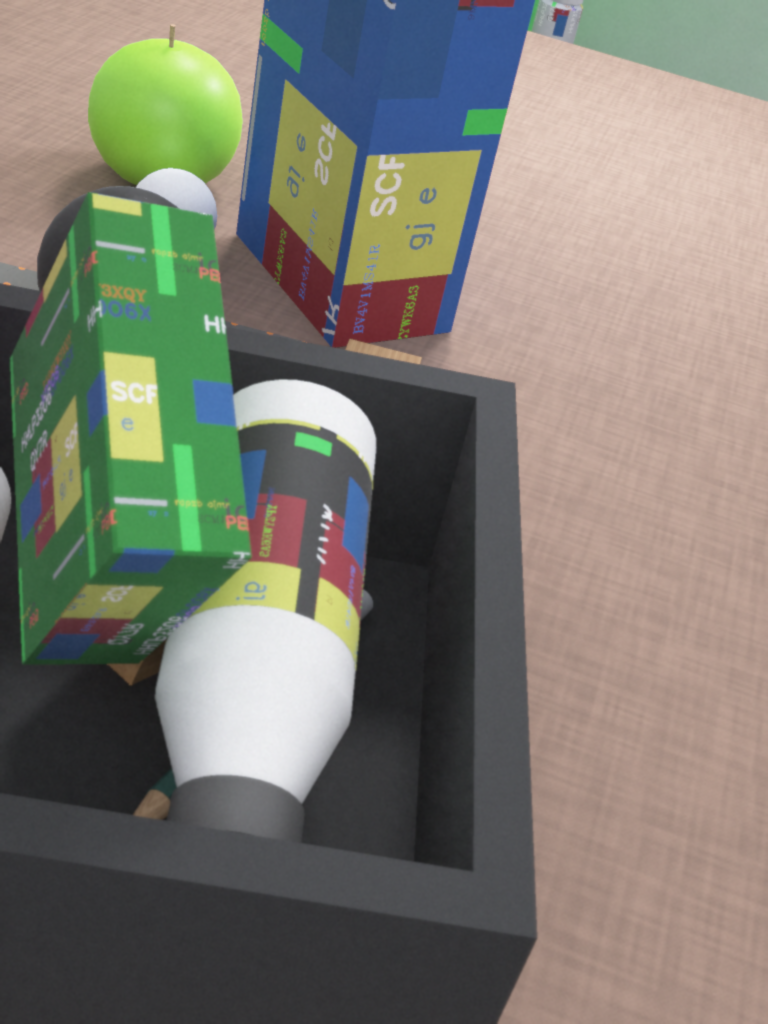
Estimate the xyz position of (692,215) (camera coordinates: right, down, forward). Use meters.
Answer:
(0.181, -0.173, 0.724)

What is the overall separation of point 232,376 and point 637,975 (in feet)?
0.685

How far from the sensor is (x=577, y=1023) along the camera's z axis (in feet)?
1.021

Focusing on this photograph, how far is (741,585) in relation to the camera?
0.461 m

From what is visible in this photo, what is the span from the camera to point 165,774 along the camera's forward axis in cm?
33.4

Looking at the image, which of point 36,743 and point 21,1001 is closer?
point 21,1001

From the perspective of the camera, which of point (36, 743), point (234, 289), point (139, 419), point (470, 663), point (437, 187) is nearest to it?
point (139, 419)

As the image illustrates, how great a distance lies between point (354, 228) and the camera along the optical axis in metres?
0.501

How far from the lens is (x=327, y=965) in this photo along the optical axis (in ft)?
0.818

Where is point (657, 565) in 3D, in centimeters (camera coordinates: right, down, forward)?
(10.2, 2.0, 46.1)

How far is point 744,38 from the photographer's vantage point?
3256mm

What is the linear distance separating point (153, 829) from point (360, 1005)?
5.9cm

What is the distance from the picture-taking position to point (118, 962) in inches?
9.98

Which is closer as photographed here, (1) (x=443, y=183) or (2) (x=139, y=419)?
(2) (x=139, y=419)

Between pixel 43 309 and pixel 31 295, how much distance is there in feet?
0.283

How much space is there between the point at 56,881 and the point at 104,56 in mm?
624

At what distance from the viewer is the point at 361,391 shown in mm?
386
